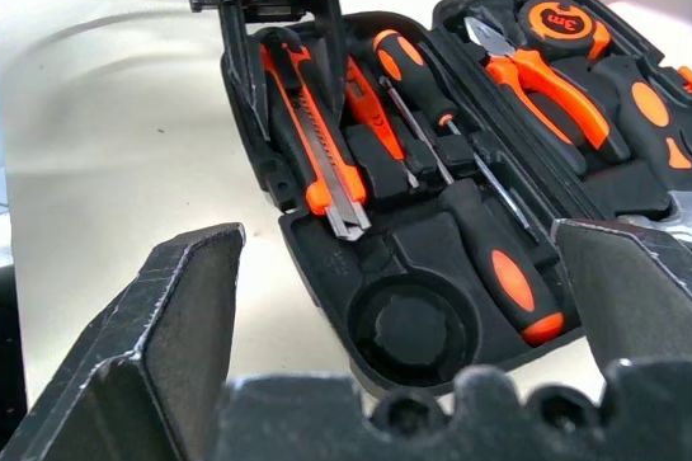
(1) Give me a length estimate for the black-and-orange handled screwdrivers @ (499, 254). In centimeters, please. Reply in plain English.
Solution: Looks like 8.9 centimeters.
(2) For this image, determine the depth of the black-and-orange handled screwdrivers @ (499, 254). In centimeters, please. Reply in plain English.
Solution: 23.9 centimeters, roughly.
